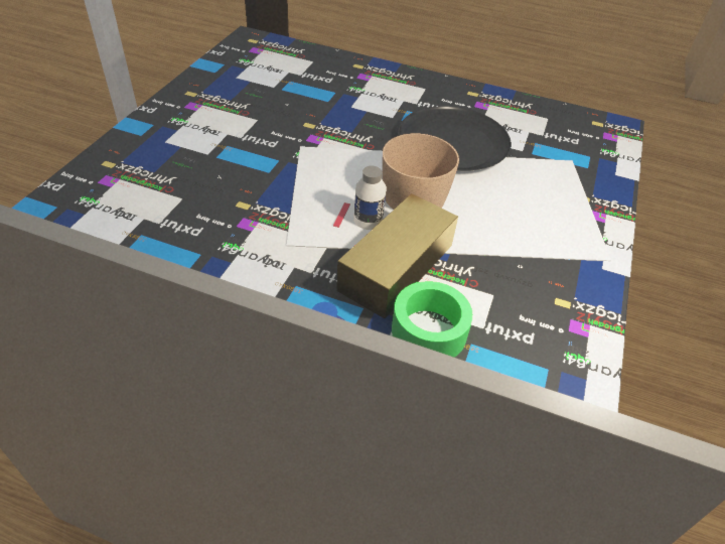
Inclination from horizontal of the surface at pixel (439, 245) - 89°
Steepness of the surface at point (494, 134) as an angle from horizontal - 25°
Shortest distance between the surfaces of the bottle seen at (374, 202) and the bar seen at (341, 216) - 15 millimeters
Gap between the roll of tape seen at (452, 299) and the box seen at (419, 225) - 8 millimeters
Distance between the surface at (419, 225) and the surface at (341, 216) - 156 millimeters
